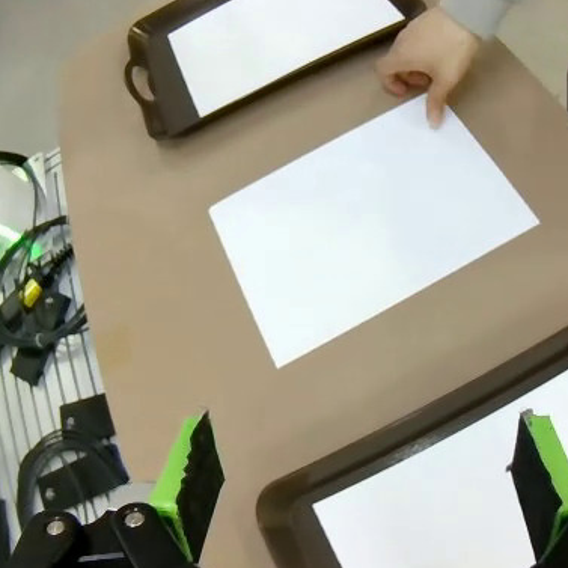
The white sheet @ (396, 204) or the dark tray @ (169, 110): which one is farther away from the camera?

dark tray

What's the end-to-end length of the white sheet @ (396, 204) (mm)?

259

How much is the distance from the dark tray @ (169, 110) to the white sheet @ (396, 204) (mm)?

304

